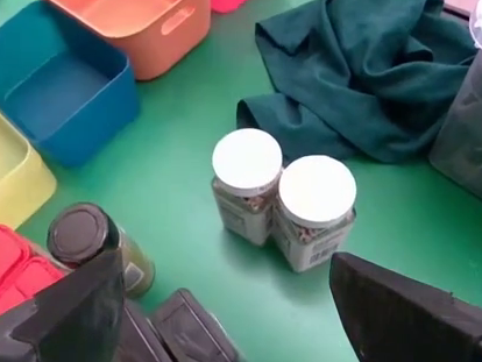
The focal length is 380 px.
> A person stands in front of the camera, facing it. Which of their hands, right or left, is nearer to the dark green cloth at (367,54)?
Left
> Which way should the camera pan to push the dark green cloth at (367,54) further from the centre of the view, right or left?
Left
